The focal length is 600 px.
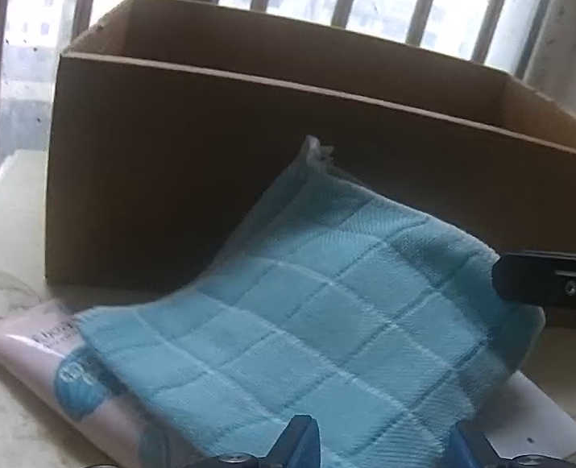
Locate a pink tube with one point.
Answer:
(54, 357)

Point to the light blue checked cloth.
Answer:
(320, 325)

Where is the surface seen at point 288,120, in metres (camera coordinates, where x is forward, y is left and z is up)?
(0.280, 0.000, 0.053)

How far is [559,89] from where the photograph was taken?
3.212ft

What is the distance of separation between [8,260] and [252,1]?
2.267ft

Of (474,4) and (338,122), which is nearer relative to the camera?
(338,122)

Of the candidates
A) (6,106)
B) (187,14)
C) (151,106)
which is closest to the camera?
(151,106)

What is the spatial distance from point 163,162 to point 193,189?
2.1 centimetres

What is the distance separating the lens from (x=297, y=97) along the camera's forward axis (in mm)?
275

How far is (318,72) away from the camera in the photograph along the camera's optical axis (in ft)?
1.913

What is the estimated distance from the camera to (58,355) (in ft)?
0.725

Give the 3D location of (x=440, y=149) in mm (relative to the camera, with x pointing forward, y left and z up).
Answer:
(297, -75, 43)

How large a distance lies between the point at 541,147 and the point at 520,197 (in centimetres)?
3.2

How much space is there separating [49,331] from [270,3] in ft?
2.555

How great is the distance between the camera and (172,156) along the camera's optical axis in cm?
28.1

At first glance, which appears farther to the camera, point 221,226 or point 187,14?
point 187,14

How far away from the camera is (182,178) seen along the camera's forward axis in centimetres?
28.7

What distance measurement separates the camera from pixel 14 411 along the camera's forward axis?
0.219m

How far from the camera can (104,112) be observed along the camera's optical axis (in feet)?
0.869

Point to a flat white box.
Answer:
(536, 429)
